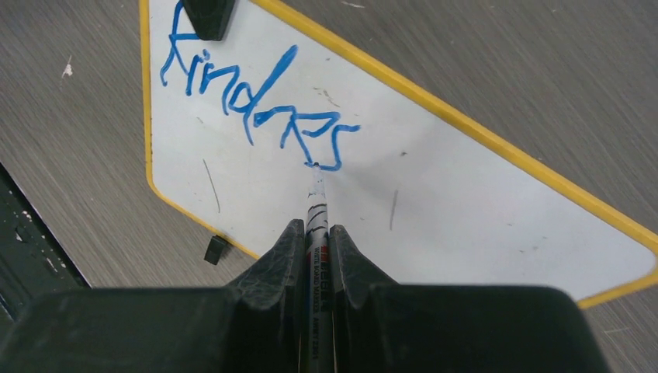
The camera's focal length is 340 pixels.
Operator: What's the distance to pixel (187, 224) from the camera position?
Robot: 32.1cm
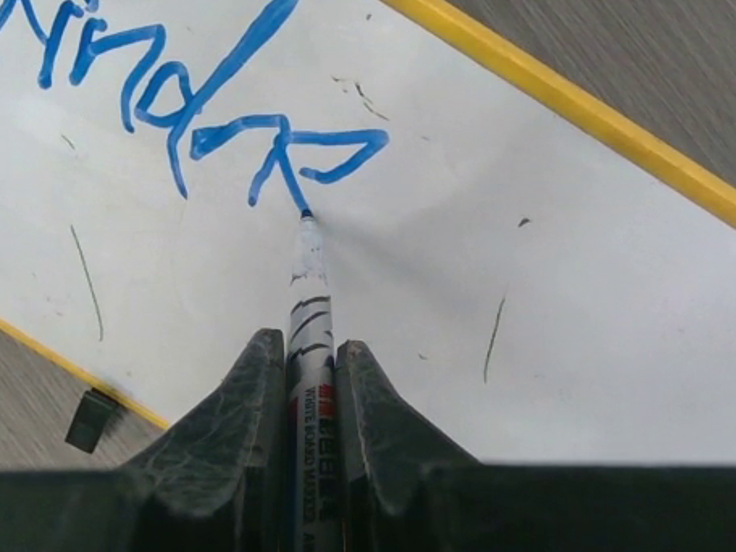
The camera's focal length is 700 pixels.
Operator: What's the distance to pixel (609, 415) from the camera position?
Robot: 20.4cm
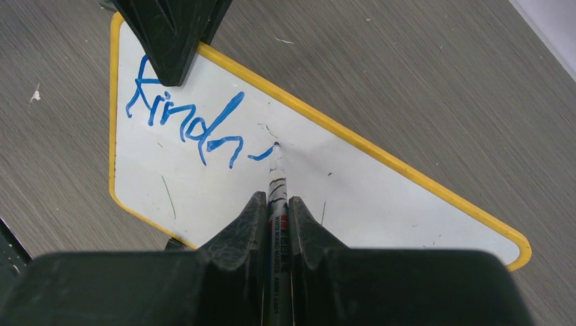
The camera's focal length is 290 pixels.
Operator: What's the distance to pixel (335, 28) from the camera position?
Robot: 39.0cm
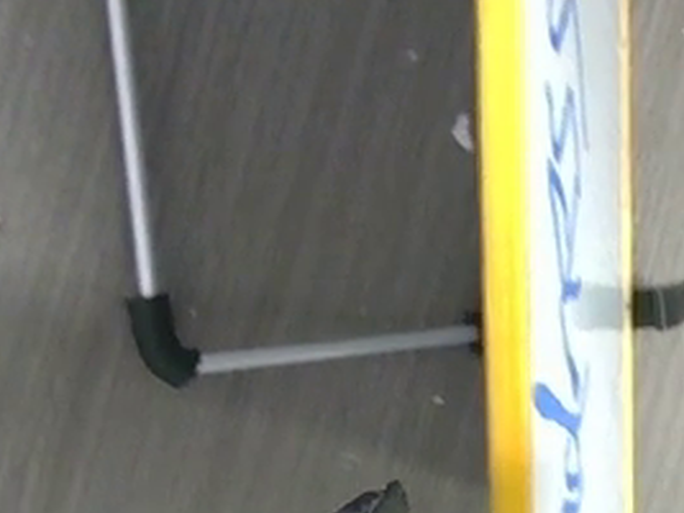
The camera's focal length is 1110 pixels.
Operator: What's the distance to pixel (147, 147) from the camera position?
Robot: 32.0cm
